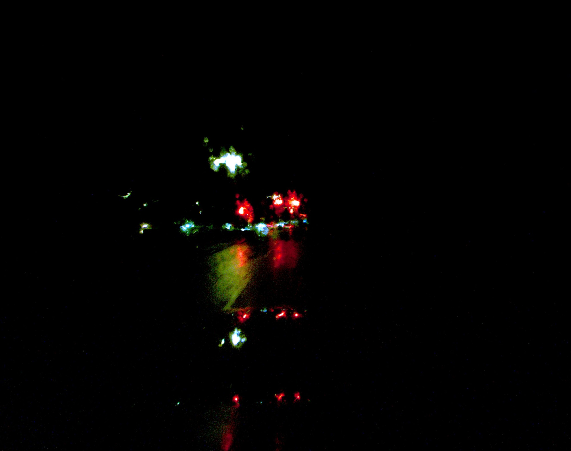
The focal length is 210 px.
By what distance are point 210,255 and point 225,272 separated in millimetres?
4079

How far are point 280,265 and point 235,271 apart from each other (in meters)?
1.78

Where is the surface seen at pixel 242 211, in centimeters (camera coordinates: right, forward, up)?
(-760, 3470, 196)

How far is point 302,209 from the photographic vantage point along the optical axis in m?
46.7

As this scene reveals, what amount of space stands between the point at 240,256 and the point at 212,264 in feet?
6.06

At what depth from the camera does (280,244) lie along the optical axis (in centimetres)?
1574

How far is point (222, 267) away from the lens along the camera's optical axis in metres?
7.59

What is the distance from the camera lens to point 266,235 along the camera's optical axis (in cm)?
5619

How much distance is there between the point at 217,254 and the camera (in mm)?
10511

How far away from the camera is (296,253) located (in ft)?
37.2

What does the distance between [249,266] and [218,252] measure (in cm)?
455

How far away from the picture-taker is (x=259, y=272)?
689cm

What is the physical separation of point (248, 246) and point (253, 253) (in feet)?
11.3

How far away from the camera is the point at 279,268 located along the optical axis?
7494mm

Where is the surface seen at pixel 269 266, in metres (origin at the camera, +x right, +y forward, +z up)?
(-0.72, 7.66, -1.49)

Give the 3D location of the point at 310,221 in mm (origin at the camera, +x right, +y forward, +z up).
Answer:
(4458, 46529, 581)

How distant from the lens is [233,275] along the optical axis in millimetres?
6389
